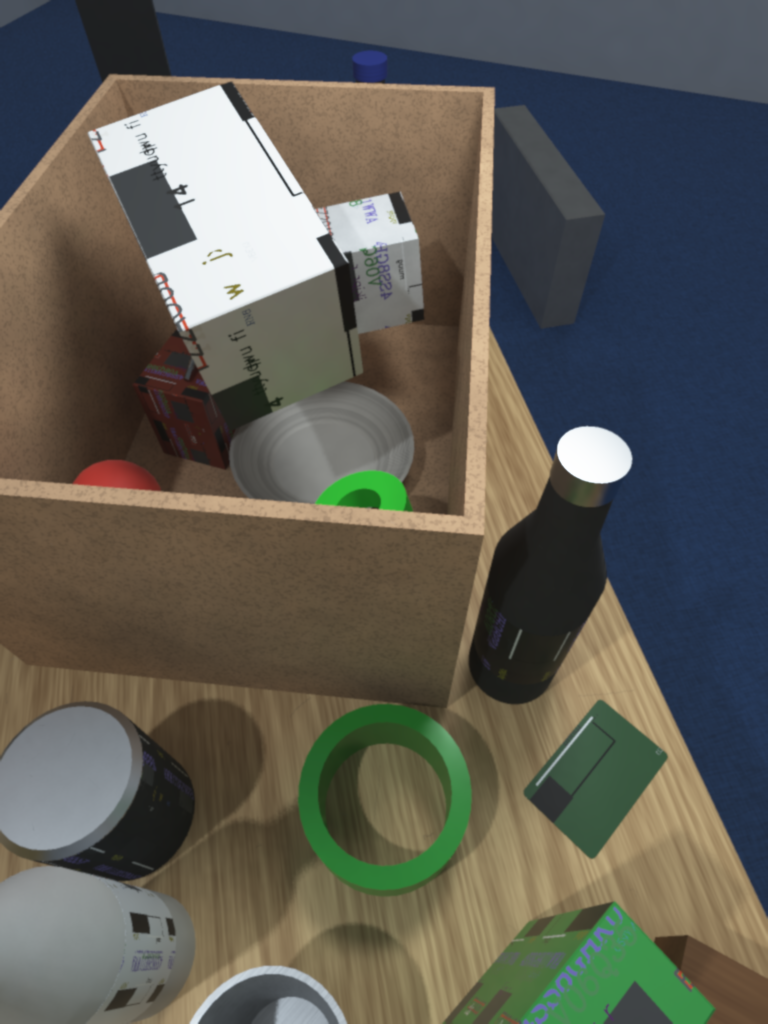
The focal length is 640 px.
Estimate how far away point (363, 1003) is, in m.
0.35
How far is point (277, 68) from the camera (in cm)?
297.7
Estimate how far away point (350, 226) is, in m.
0.47
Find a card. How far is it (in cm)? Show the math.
Pixel: (595, 777)
Edges: (557, 826), (637, 729)
Span in the image = √((637 − 557)² + (826 − 729)²) = 126 px
True span ≈ 8.5 cm
Depth = focal length × true span ÷ span in the image = 640 × 8.5 ÷ 126 = 43.2 cm
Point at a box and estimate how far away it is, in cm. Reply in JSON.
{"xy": [234, 252], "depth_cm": 33.3}
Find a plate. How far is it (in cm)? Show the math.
Pixel: (320, 444)
Edges: (230, 466), (408, 423)
Span in the image = √((408 − 230)² + (466 − 423)²) = 183 px
True span ≈ 15.4 cm
Depth = focal length × true span ÷ span in the image = 640 × 15.4 ÷ 183 = 53.9 cm
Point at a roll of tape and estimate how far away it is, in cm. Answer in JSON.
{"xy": [360, 737], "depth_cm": 40.0}
